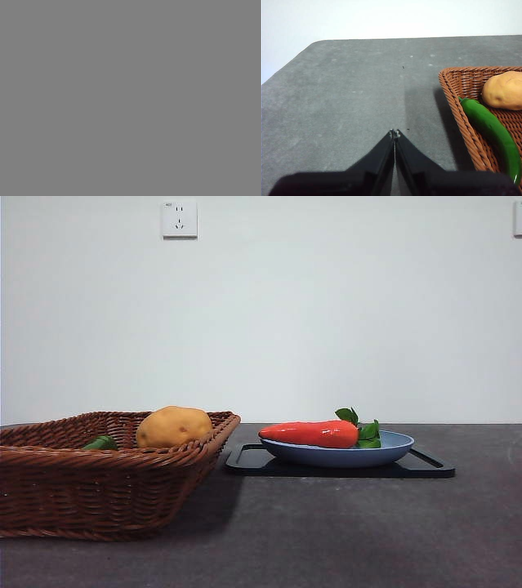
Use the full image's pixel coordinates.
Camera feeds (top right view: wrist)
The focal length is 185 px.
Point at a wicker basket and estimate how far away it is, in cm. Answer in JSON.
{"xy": [452, 98], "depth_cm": 26.9}
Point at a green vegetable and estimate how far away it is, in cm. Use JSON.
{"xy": [493, 130], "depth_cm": 24.3}
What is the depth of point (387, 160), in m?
0.093
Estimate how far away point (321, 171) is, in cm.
24.3
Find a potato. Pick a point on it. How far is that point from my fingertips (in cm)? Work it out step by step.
Where the fingertips would meet: pixel (394, 135), depth ≈ 13.3 cm
Potato: pixel (505, 90), depth ≈ 29.1 cm
Ahead = object depth - fingertip depth = 29.1 - 13.3 = 15.8 cm
Right of the fingertips ≈ 17.3 cm
Down from the fingertips ≈ -3.9 cm
Distance = √(ahead² + right² + down²) = √(15.8² + 17.3² + (-3.9)²) = 23.8 cm
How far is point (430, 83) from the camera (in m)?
0.436
